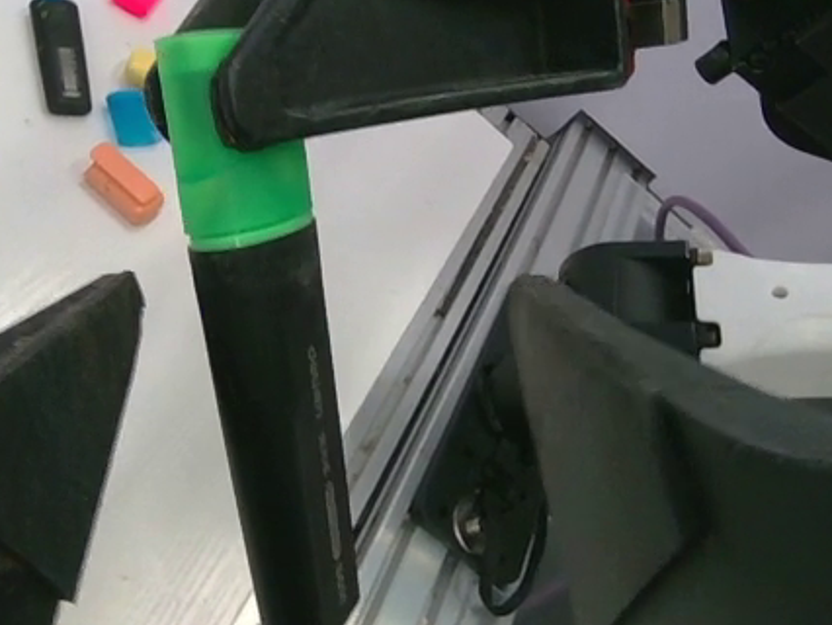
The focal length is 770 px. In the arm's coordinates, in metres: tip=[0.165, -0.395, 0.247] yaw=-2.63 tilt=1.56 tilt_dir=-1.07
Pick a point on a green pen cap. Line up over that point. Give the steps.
Green pen cap: at (243, 198)
Spot straight below the gripper: (68, 555)
Gap right in the image ≈ -0.027 m, ignoring height (the point only appears right of the landing spot because of the viewpoint)
Gap up in the image ≈ -0.007 m, ignoring height (the point only appears above the landing spot because of the viewpoint)
Image right, in the arm's axes = (cos(yaw), sin(yaw)) = (cos(-2.63), sin(-2.63)) = (-0.872, -0.490)
Image up, in the arm's axes = (-sin(yaw), cos(yaw)) = (0.490, -0.872)
Move = gap right × image right + gap up × image up = -0.027 × (-0.872, -0.490) + (-0.007) × (0.490, -0.872) = (0.020, 0.019) m
New position = tip + move = (0.165, -0.395) + (0.020, 0.019) = (0.185, -0.376) m
Length of the move = √(0.020² + 0.019²) = 0.028 m
Lined up before the move (within 0.02 m)? 0.028 ≥ 0.02, so no
